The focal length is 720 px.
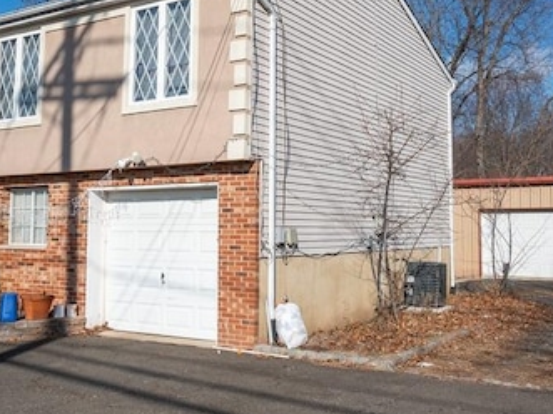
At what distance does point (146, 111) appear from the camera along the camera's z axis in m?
10.6

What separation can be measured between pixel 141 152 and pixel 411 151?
603 cm

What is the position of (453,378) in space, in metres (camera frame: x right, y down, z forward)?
(2.00, 1.93, 8.18)

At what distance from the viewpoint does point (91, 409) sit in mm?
6926

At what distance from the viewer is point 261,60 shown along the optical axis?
992 cm

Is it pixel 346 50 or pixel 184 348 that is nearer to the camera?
pixel 184 348

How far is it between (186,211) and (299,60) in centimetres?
284

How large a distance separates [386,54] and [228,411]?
8718mm

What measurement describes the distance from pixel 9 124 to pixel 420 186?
7.97 metres

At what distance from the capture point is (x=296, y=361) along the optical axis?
9.08 metres

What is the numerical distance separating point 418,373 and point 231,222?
3.13m

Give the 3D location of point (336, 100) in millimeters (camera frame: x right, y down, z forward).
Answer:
(990, -1746, 11693)

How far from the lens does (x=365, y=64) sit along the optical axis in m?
12.8

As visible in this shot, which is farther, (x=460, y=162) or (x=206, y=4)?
(x=460, y=162)

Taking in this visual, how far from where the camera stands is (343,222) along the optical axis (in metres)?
11.6

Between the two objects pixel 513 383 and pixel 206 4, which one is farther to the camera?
pixel 206 4

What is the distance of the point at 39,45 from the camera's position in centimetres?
1218

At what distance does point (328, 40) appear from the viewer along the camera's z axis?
38.2ft

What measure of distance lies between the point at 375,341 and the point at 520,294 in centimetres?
777

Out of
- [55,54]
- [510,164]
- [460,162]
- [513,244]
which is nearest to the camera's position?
[55,54]

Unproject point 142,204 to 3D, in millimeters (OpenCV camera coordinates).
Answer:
(-2066, -45, 11160)

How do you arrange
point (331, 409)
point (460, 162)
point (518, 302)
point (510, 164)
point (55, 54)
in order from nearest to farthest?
point (331, 409) < point (55, 54) < point (518, 302) < point (510, 164) < point (460, 162)

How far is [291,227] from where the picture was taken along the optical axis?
10178mm
